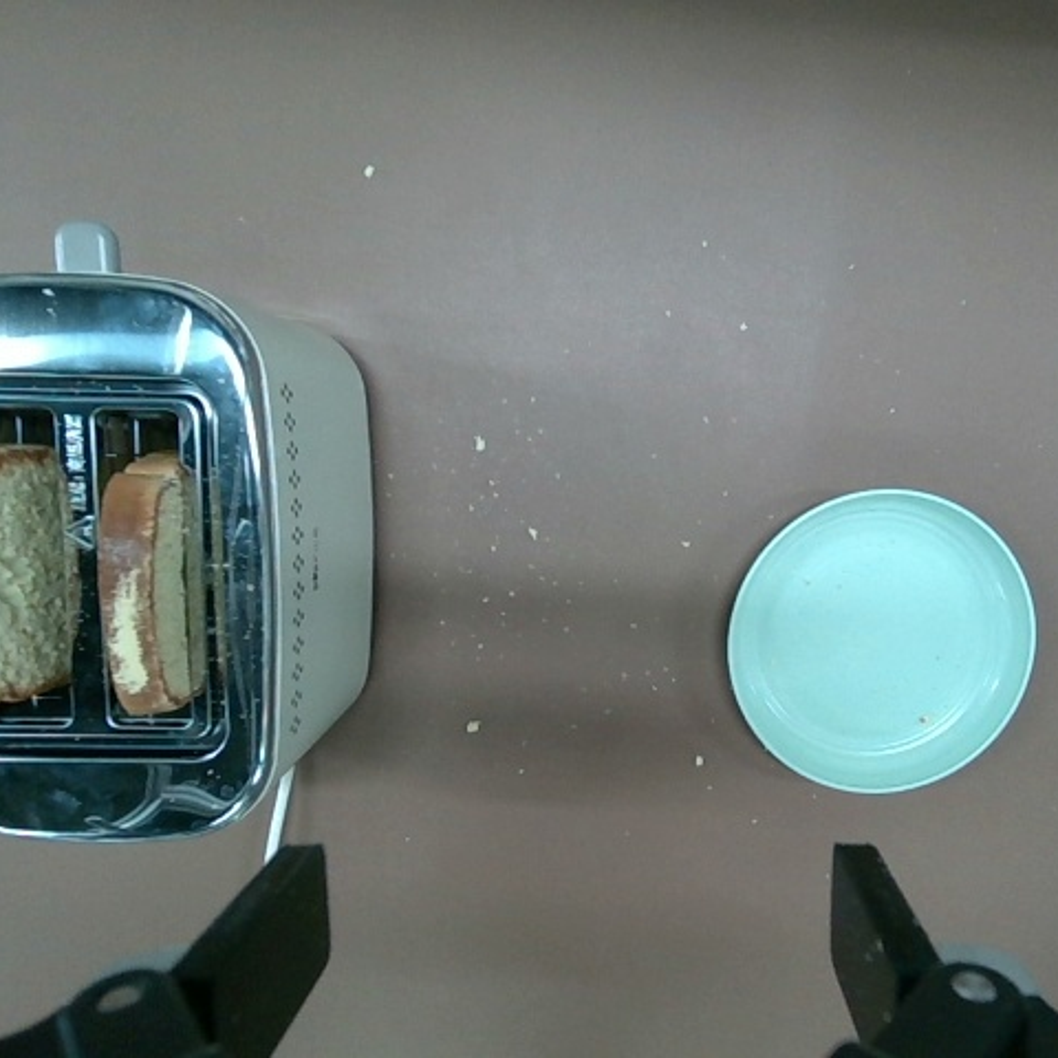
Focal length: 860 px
Prompt: Which of the toaster seen at (104, 364) or the slice seen at (1, 556) sits with a smaller gap to the image's lower border?
Response: the slice

Prompt: Which side edge, left or right, could the toaster seen at (104, 364) reach with the shorter sideways trip?
Response: left

Prompt: Suppose a camera move to centre the slice seen at (1, 556) is too large. Which side of centre will the slice seen at (1, 556) end up on, right or left?
Response: right

